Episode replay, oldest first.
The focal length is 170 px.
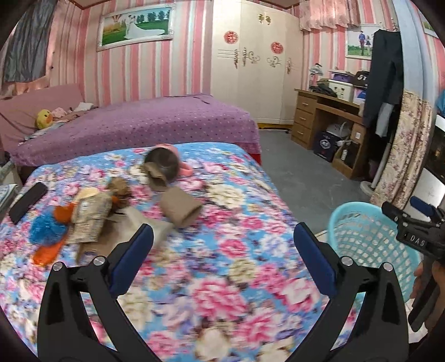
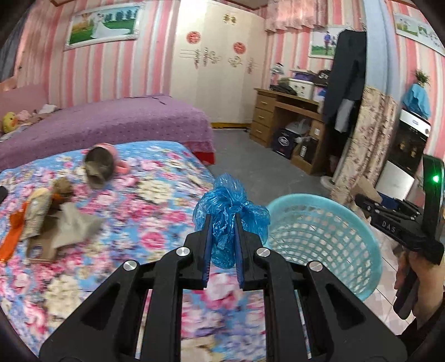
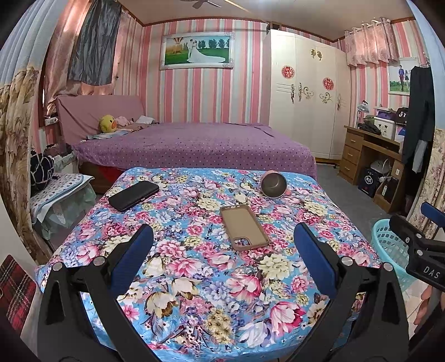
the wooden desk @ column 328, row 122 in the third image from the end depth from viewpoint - 179 cm
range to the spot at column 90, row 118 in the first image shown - 116 cm
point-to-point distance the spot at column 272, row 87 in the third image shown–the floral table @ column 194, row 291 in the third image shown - 259 cm
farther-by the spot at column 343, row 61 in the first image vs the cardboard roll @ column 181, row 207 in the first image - 126 cm
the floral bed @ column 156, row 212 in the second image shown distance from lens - 25 cm
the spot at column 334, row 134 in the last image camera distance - 242 cm
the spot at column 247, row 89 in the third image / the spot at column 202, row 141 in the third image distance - 207 cm
